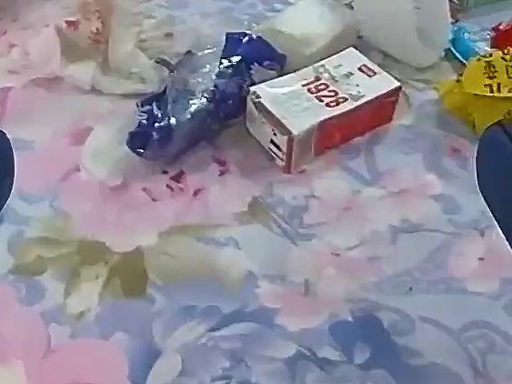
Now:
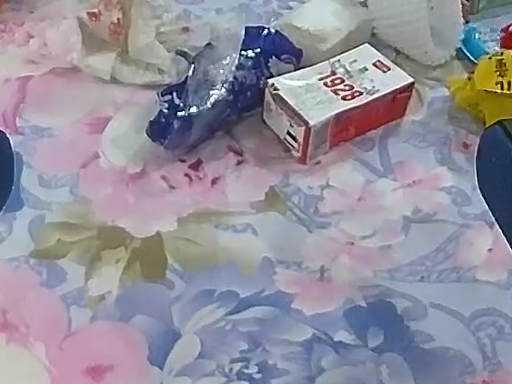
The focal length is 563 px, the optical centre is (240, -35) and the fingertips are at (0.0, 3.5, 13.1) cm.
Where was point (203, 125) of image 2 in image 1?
[184, 135]
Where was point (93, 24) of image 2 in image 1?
[72, 33]
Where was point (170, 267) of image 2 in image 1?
[151, 282]
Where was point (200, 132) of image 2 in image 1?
[181, 143]
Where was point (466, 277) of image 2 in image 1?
[455, 288]
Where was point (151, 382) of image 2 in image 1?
out of view
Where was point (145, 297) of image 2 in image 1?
[125, 313]
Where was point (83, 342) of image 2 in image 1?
[62, 360]
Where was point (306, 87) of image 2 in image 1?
[290, 94]
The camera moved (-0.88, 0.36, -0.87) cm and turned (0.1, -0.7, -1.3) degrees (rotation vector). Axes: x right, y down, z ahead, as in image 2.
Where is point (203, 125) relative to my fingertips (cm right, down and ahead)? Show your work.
Same point in image 1: (184, 135)
Lens distortion: too large to triangulate
Estimated depth ≈ 30.2 cm
Right of the camera ≈ -2.1 cm
Down from the camera ≈ 8.8 cm
From the fingertips = (right, down, depth) - fingertips = (-2.1, 8.8, 30.2) - (0.0, 3.5, 13.1) = (-2.1, 5.3, 17.1) cm
Is that point where the fingertips would close? no
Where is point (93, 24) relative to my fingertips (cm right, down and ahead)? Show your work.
Same point in image 1: (72, 33)
Lens distortion: too large to triangulate
Estimated depth ≈ 35.6 cm
Right of the camera ≈ -9.6 cm
Down from the camera ≈ 3.8 cm
From the fingertips = (right, down, depth) - fingertips = (-9.6, 3.8, 35.6) - (0.0, 3.5, 13.1) = (-9.6, 0.3, 22.5) cm
Is that point where the fingertips would close? no
